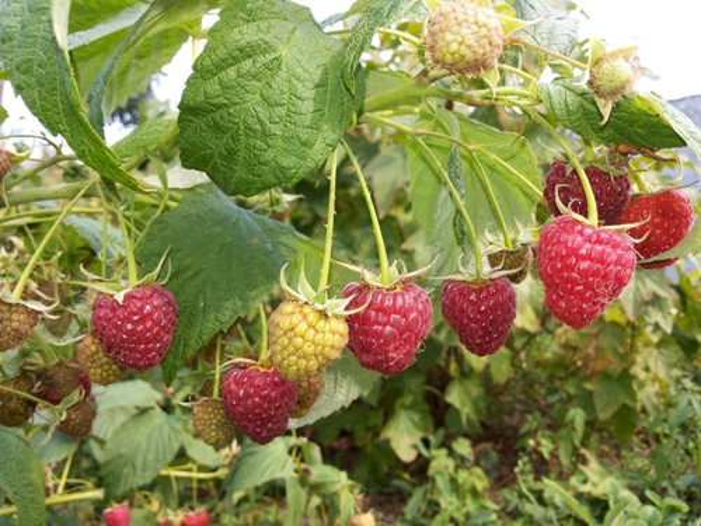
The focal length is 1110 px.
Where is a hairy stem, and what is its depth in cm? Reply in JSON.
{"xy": [372, 218], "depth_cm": 26.6}
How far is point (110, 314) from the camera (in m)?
0.275
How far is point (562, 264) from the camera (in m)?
0.257
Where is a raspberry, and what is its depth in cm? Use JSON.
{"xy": [582, 270], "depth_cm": 25.3}
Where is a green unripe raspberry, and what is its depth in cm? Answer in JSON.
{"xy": [304, 340], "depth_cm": 25.3}
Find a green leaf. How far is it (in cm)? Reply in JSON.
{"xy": [213, 265], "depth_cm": 28.8}
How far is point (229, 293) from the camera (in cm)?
28.2
